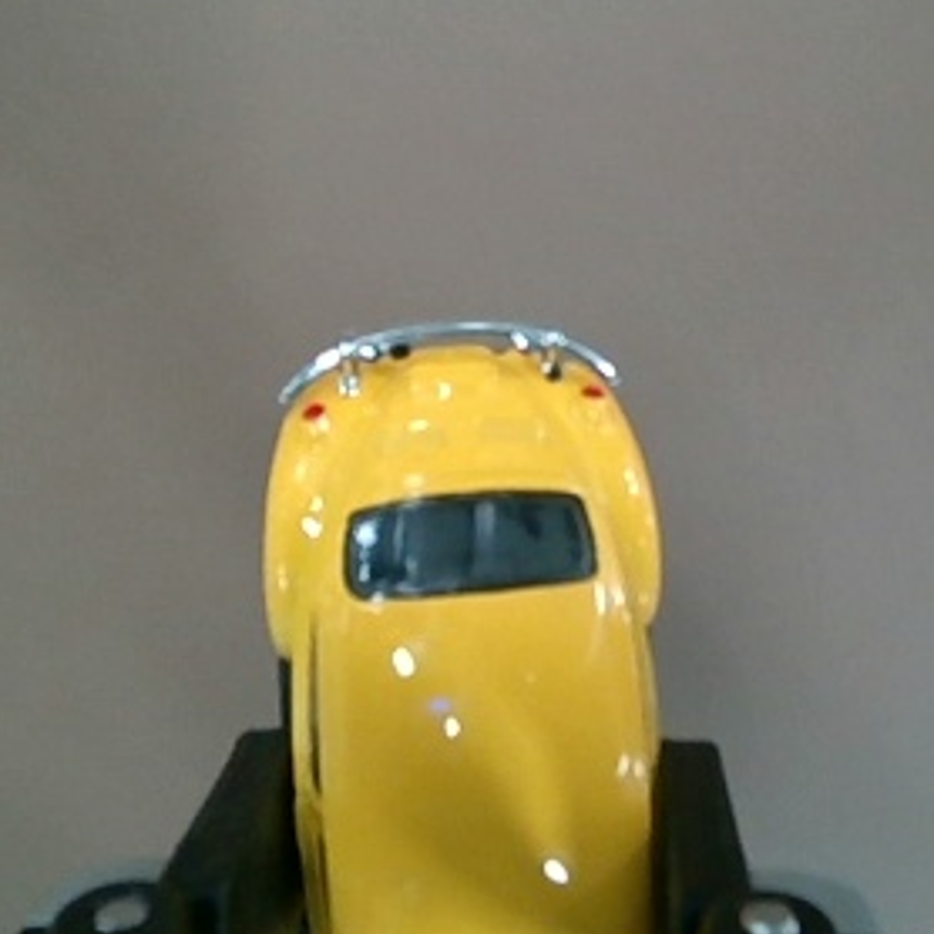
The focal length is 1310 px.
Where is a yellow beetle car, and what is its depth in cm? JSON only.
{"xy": [465, 535], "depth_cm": 14.4}
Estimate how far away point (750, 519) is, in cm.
34.9
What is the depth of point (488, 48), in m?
0.320
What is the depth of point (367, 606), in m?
0.142
